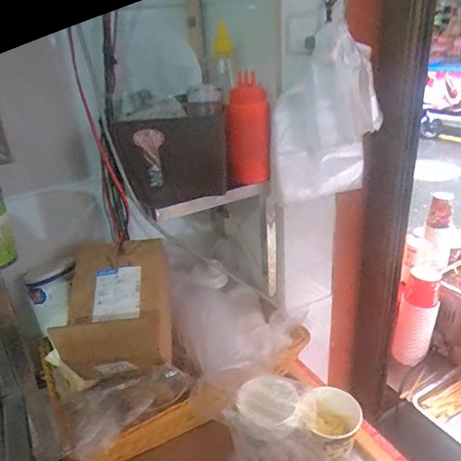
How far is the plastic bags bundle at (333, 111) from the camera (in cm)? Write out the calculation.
Opposite edges: (329, 22), (329, 195)
Real span ≈ 30.2 cm
Span in the image = 195 - 22 = 173 px
Focal length ≈ 410 px
Depth = focal length * real span / span in the image = 410 * 30.2 / 173 = 71.6 cm
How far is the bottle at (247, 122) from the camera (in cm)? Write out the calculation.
Opposite edges: (247, 71), (246, 185)
Real span ≈ 19.8 cm
Span in the image = sqrt((247 - 246)^2 + (185 - 71)^2) = 114 px
Depth = focal length * real span / span in the image = 410 * 19.8 / 114 = 71.2 cm
